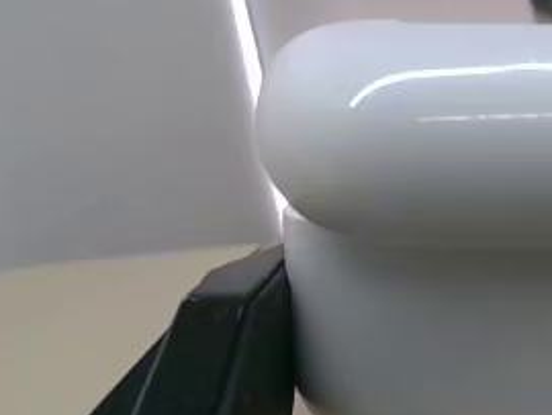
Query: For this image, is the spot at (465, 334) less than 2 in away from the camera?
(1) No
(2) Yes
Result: (1) No
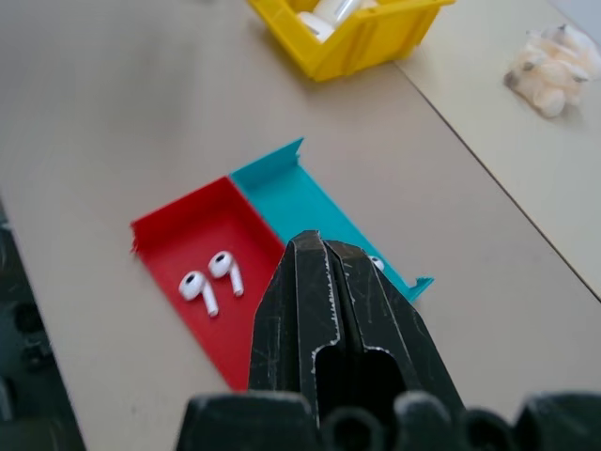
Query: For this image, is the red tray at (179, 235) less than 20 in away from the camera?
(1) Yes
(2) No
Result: (1) Yes
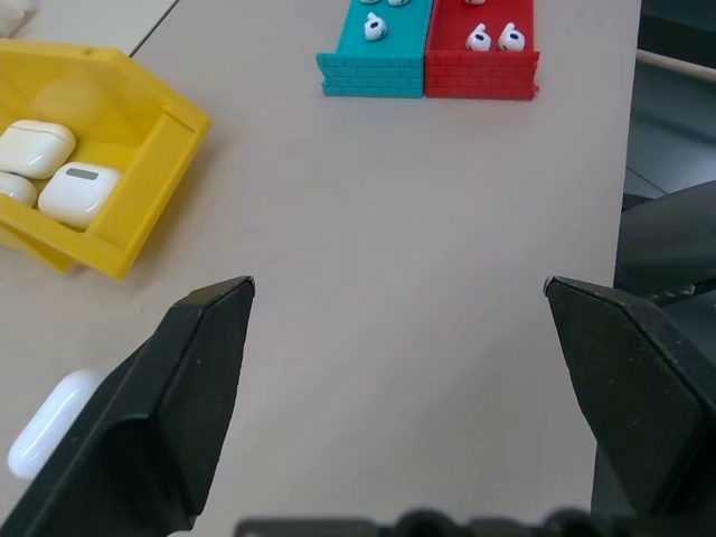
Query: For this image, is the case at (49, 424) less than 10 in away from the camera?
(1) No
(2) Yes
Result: (2) Yes
